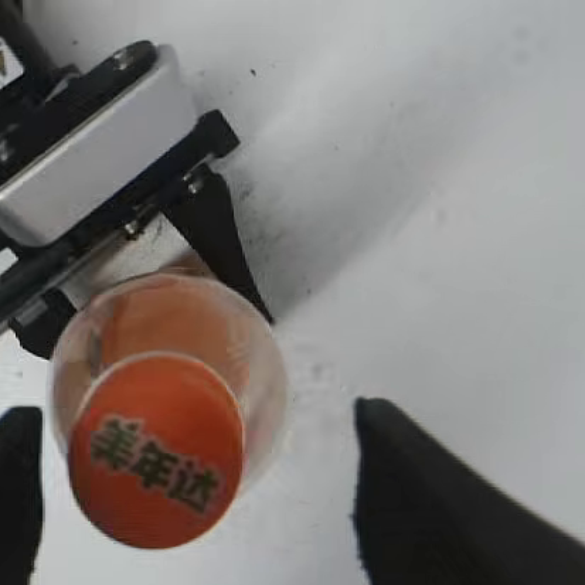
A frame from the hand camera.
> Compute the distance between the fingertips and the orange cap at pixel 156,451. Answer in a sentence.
I'd put it at 0.017 m.
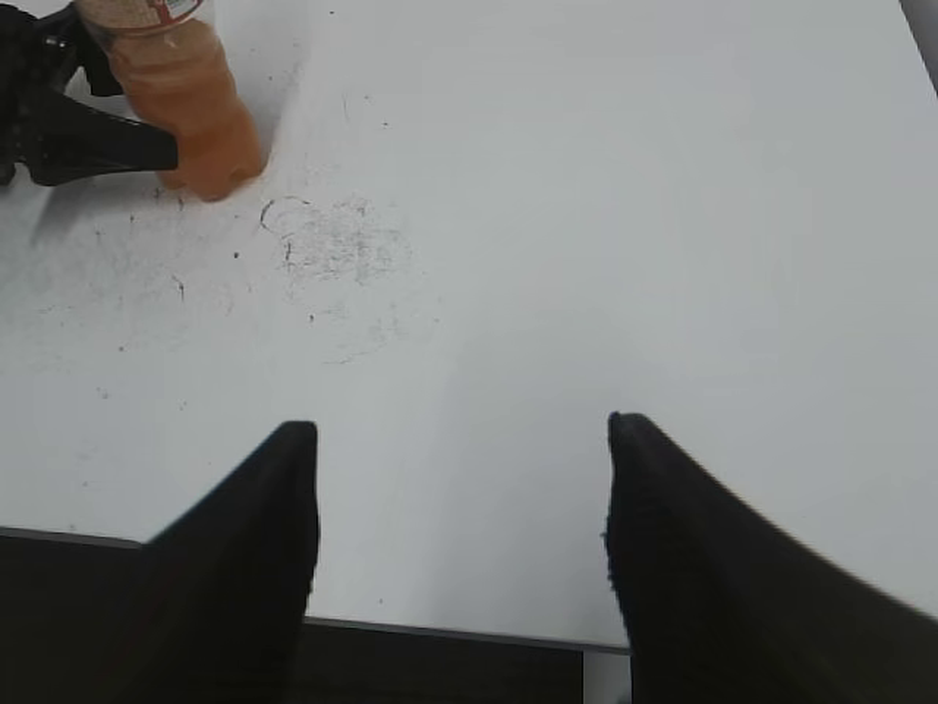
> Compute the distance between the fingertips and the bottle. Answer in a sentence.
I'd put it at 0.301 m.
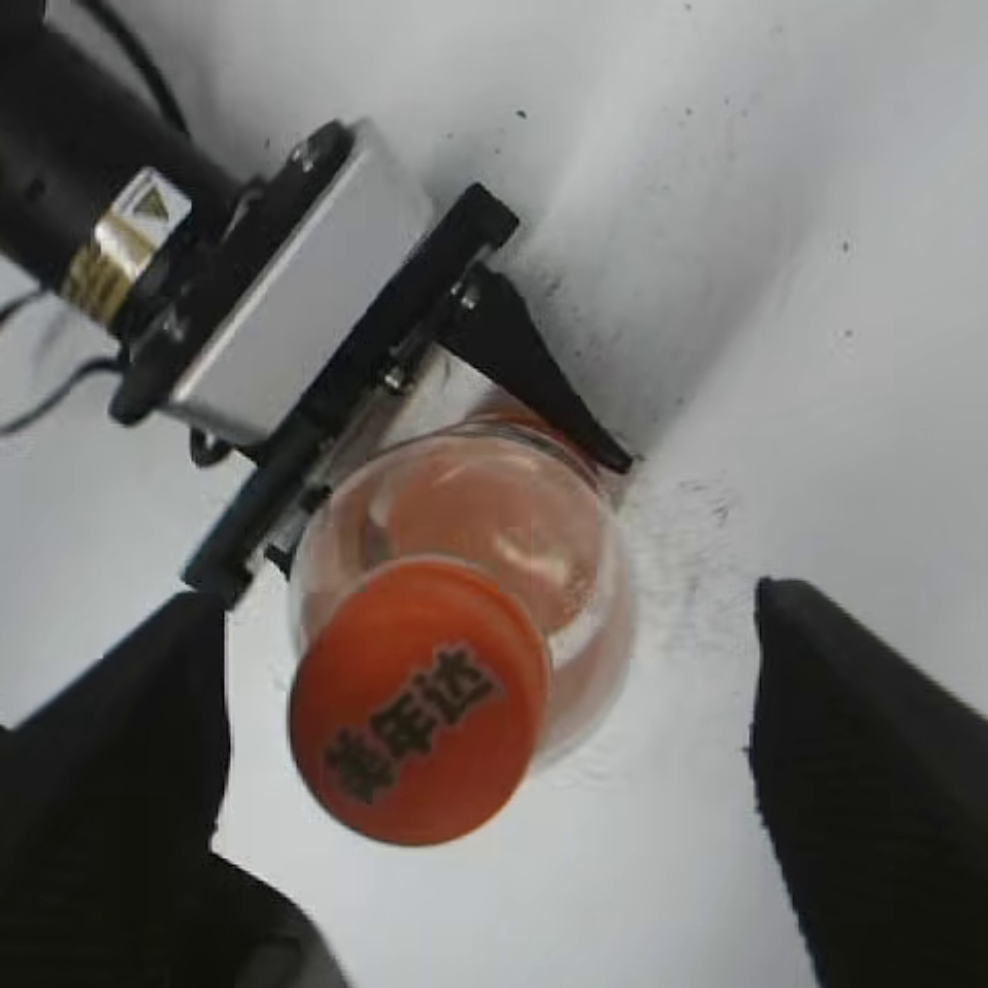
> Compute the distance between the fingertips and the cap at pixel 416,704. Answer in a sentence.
I'd put it at 0.015 m.
